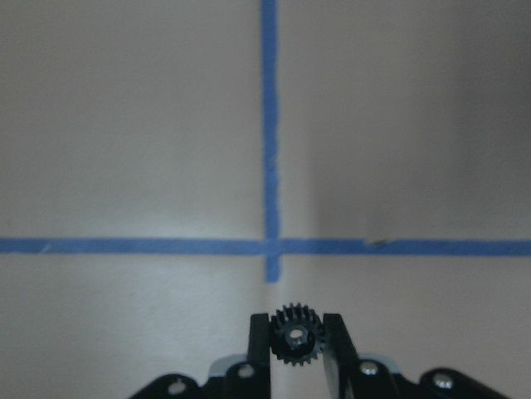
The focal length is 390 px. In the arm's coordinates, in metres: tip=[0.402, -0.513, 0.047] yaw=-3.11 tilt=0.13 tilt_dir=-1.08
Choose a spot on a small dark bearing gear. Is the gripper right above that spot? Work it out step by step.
Small dark bearing gear: at (297, 330)
Going straight down, the gripper lands at: (295, 338)
Gap right in the image ≈ 0.001 m
Gap up in the image ≈ 0.006 m
Image right, in the arm's axes = (cos(yaw), sin(yaw)) = (cos(-3.11), sin(-3.11)) = (-1.000, -0.032)
Image up, in the arm's axes = (-sin(yaw), cos(yaw)) = (0.032, -1.000)
Move = gap right * image right + gap up * image up = 0.001 * (-1.000, -0.032) + 0.006 * (0.032, -1.000) = (-0.001, -0.006) m
Target = tip + move = (0.402, -0.513) + (-0.001, -0.006) = (0.401, -0.519) m
Distance to move = sqrt((-0.001)^2 + (-0.006)^2) = 0.006 m
Lined up (within 0.02 m)? 0.006 < 0.02, so yes
